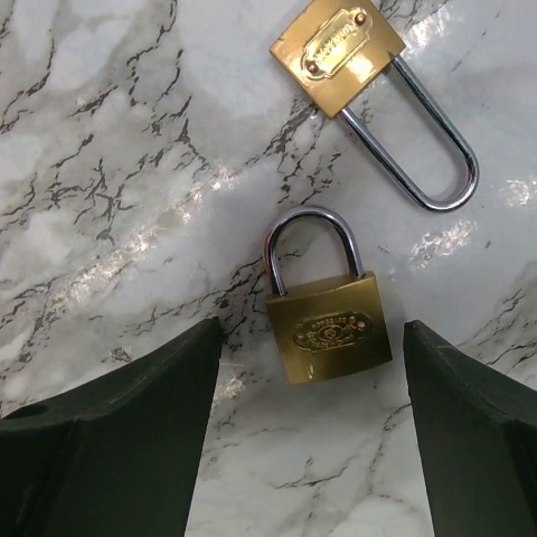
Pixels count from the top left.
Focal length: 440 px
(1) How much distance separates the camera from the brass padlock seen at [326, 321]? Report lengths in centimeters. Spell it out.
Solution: fourteen centimetres
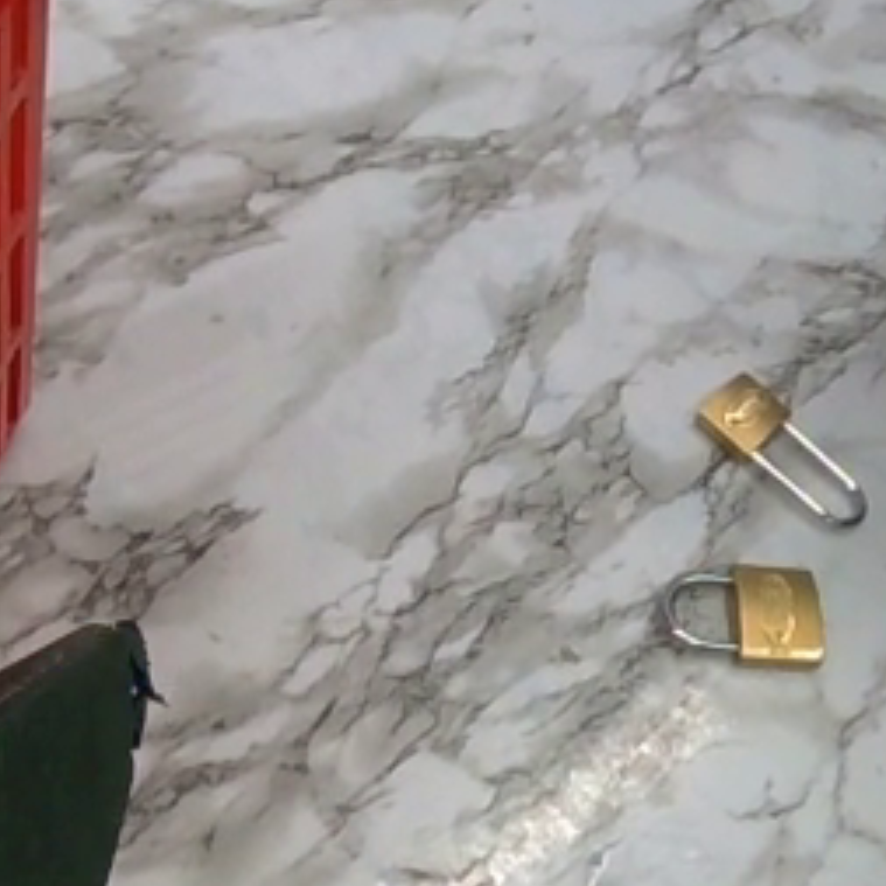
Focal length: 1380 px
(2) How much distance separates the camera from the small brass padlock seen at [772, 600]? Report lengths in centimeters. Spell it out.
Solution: forty-nine centimetres
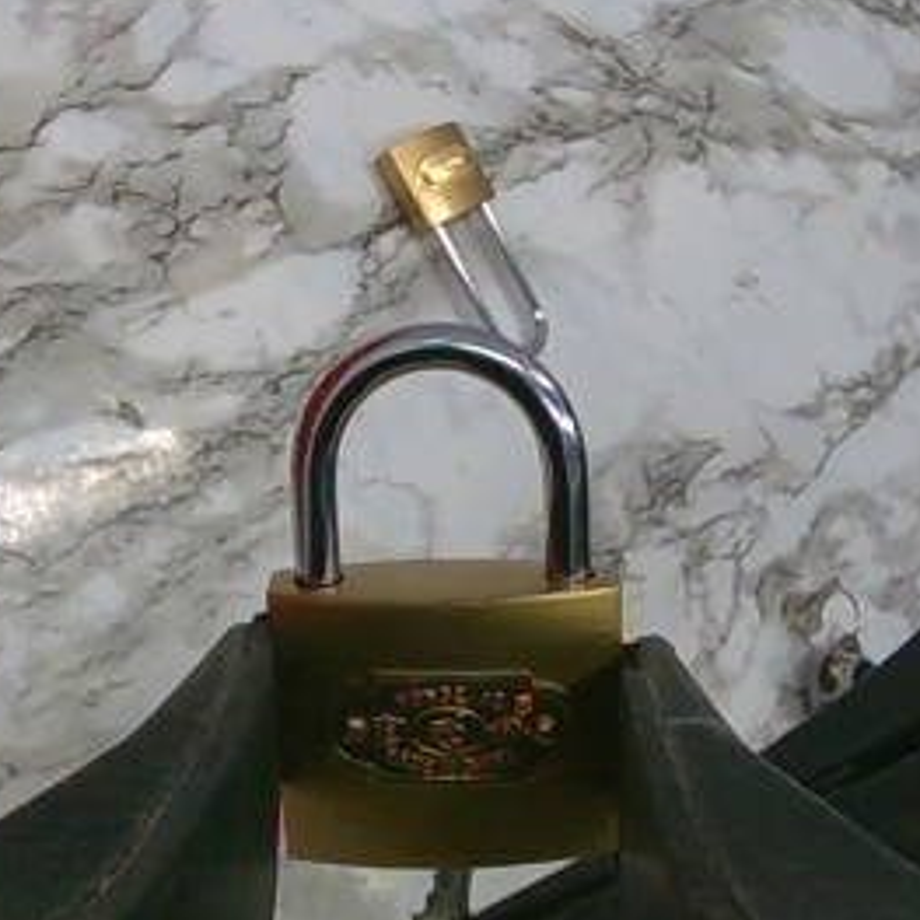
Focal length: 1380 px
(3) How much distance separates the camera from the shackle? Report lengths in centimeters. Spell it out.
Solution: thirteen centimetres
